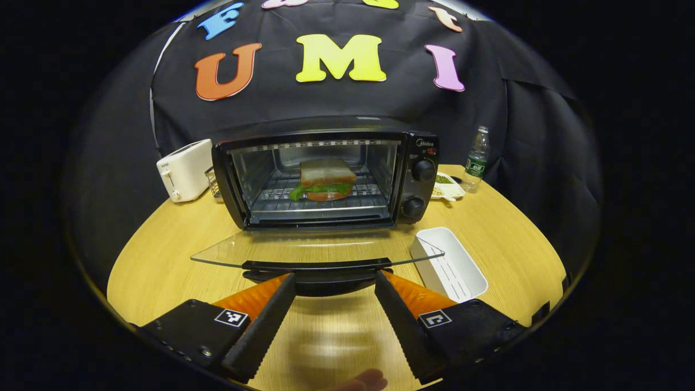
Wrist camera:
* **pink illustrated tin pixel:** not visible
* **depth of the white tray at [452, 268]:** 19.2 cm
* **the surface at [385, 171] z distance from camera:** 29.2 cm
